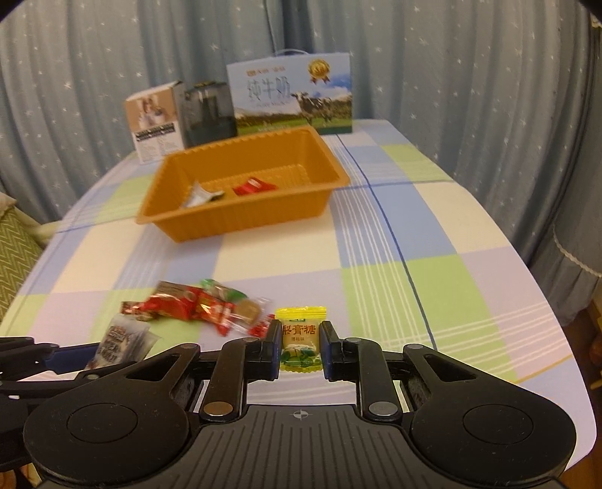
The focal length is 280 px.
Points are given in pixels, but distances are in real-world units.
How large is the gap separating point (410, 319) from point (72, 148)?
46.45 inches

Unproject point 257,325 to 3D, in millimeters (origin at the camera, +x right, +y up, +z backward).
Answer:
(-39, -59, -251)

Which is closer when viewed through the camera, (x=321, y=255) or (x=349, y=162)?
(x=321, y=255)

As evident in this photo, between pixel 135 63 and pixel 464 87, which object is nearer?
pixel 135 63

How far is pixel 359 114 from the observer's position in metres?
0.764

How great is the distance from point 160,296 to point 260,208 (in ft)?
0.519

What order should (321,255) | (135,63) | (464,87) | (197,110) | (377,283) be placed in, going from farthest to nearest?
(464,87)
(135,63)
(197,110)
(321,255)
(377,283)

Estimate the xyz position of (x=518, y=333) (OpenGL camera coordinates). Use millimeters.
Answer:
(219, -74, -213)

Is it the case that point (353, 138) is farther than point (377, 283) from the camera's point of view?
Yes

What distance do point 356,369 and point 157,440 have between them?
68mm

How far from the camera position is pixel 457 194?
1.310ft

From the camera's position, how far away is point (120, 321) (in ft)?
0.576

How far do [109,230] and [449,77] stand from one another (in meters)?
0.994

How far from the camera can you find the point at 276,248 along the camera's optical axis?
33.9cm

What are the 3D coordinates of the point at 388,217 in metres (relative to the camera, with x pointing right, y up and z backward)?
(0.120, 0.057, -0.367)

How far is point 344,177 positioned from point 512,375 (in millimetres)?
286

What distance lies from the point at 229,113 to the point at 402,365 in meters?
0.655

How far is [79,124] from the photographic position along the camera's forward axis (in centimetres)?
67.9

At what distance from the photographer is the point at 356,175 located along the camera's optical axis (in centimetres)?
46.0

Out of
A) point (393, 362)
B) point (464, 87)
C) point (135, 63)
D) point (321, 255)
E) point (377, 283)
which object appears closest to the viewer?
point (393, 362)

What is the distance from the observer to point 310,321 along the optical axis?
5.34 inches

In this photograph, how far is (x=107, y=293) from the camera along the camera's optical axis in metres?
0.304

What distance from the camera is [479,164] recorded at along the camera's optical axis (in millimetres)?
925
